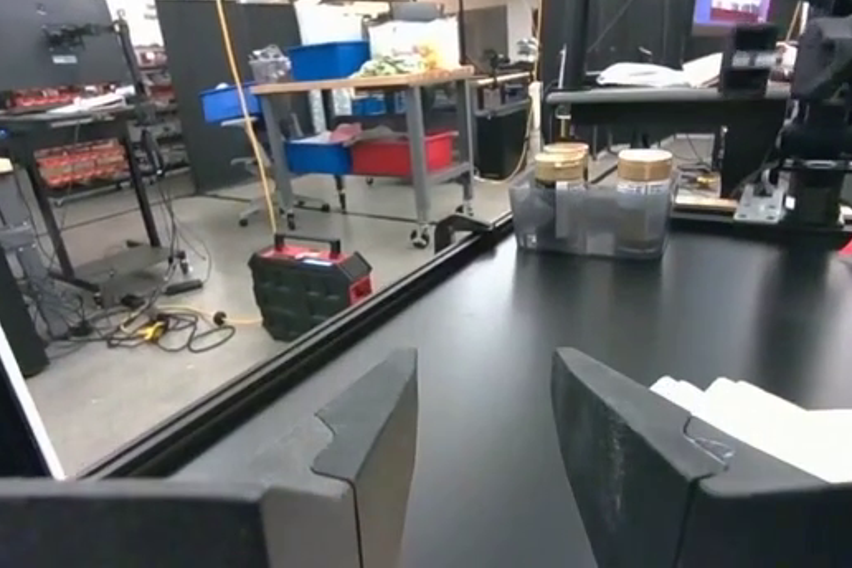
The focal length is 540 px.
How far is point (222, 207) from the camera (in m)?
4.530
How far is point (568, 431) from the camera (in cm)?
9.4
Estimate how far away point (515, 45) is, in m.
5.413
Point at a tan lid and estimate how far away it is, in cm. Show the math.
Position in the image: (648, 164)
Opposite edges: (618, 165), (672, 165)
Apparent span = 672 - 618 = 54 px
True span ≈ 5.8 cm
Distance = focal length · true span / apparent span = 540 · 5.8 / 54 = 58.0 cm
